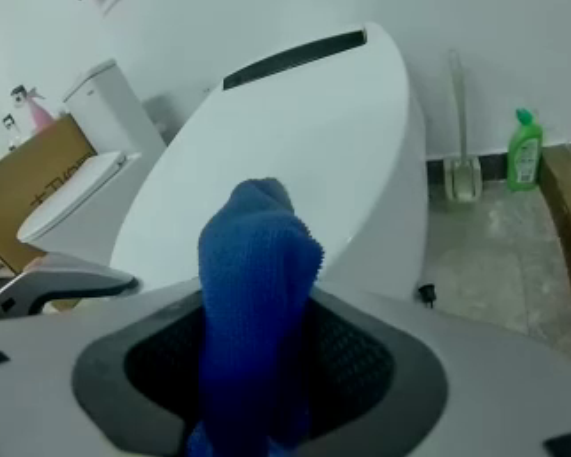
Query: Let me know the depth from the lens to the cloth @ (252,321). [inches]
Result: Close to 3.5 in.
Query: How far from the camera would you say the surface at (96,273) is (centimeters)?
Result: Close to 19.4 cm.
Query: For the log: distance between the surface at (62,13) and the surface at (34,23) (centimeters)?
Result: I'd say 41.0 cm.
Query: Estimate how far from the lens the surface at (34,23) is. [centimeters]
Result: About 84.2 cm.
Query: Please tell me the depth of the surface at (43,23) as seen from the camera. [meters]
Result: That's 0.824 m.
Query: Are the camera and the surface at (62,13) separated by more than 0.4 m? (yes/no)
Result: Yes.
